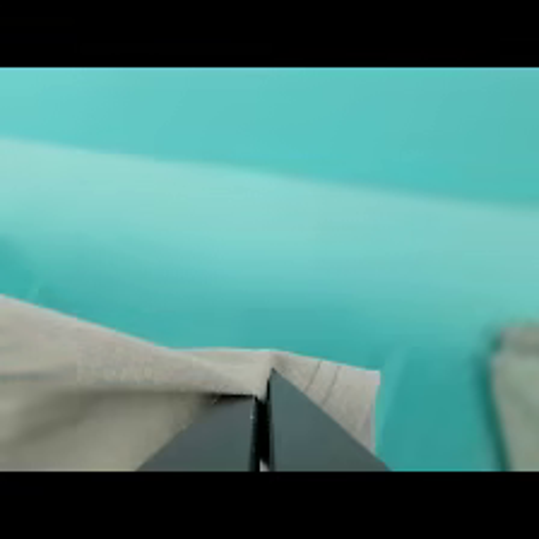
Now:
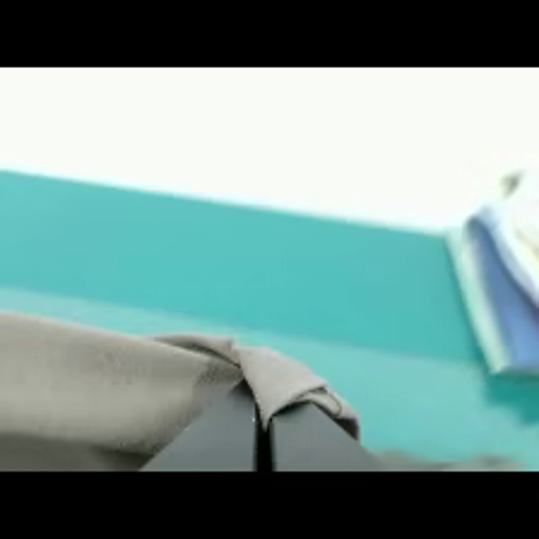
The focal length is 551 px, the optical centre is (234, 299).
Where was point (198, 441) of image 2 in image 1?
on the gripper
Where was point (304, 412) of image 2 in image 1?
on the gripper
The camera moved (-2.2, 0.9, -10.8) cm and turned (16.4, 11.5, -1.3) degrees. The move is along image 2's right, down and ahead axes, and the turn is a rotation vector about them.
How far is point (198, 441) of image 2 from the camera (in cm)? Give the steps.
In image 1: it moves with the camera, so can't triangulate
Depth by eye ≈ 11.6 cm
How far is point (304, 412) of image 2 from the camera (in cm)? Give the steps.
In image 1: it moves with the camera, so can't triangulate
Depth by eye ≈ 13.2 cm
